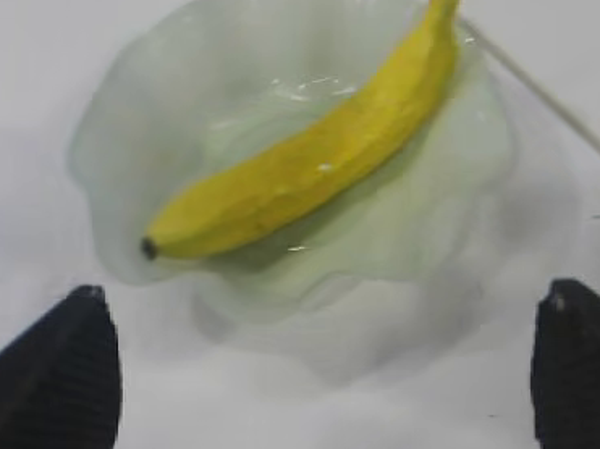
The plate located at (131, 107) sits forty-five centimetres from the camera.
Out of pixel (411, 383) and pixel (558, 37), closest to the camera is pixel (411, 383).
From the lens, the banana located at (317, 147) is about forty-two centimetres away.
Of pixel (338, 26) and pixel (502, 272), the camera is farther from pixel (338, 26).
The vector from pixel (458, 226) to the plate located at (131, 107) has a length of nineteen centimetres.
Measured from the camera, pixel (427, 255) is forty-one centimetres away.
Straight-line distance, pixel (427, 255) to the banana located at (317, 147): eight centimetres.
In this image, the depth of pixel (400, 299) is roughly forty-one centimetres.
